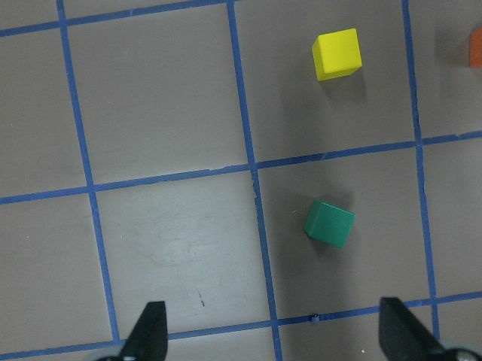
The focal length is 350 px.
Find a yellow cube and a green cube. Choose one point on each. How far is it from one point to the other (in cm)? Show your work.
Yellow cube: at (337, 56), depth ≈ 44.7 cm
Green cube: at (328, 223), depth ≈ 46.4 cm
Difference in the image plane ≈ 21.5 cm
Depth difference = 46.4 - 44.7 = 1.7 cm
Distance = √(difference in the image plane² + depth difference²) = √(21.5² + 1.7²) = 21.6 cm
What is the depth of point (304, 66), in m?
0.492
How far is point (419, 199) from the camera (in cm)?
51.6
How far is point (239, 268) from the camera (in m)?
0.528
